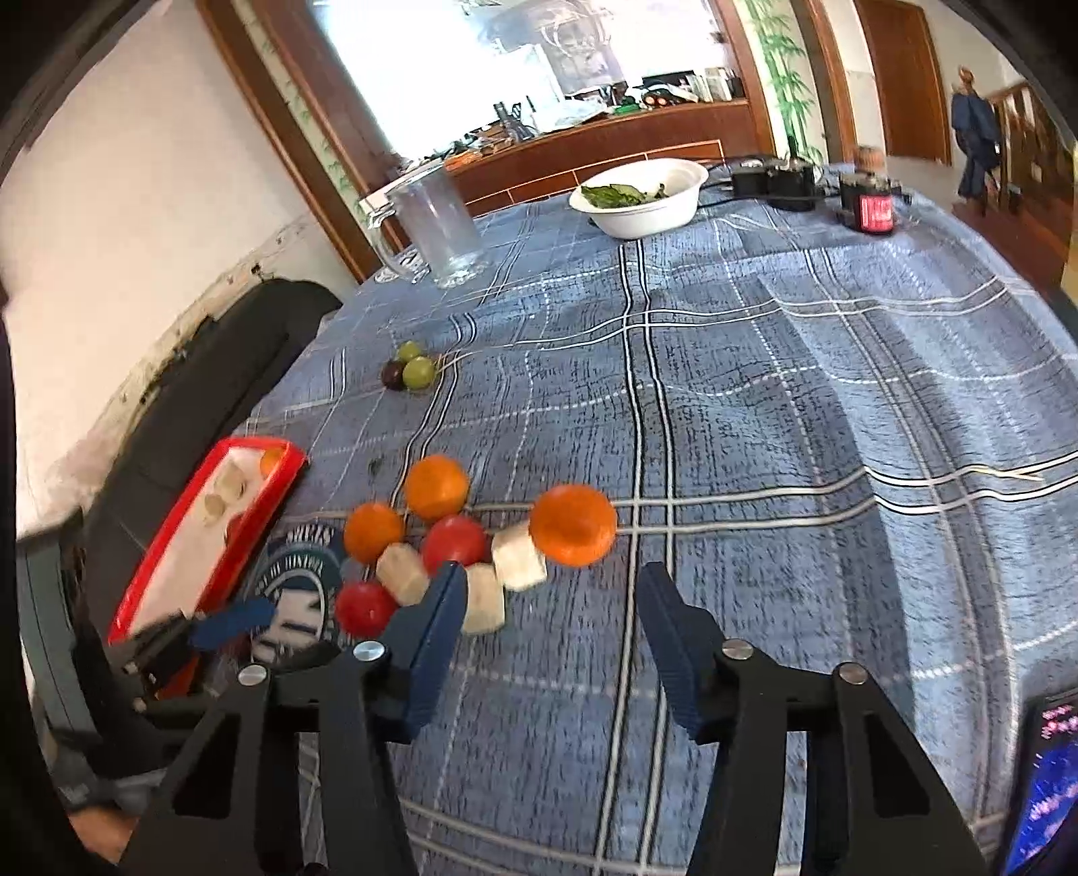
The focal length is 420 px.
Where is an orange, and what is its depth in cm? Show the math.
Pixel: (574, 521)
Edge pixels: (532, 510), (614, 538)
Size in pixels = √((614 − 532)² + (538 − 510)²) = 87 px
Real size ≈ 3.5 cm
Distance from the camera = focal length × real size / size in pixels = 420 × 3.5 / 87 = 16.9 cm
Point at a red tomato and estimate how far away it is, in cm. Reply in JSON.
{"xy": [458, 540], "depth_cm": 18.1}
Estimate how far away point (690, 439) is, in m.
0.20
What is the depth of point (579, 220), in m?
0.48
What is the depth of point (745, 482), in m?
0.17
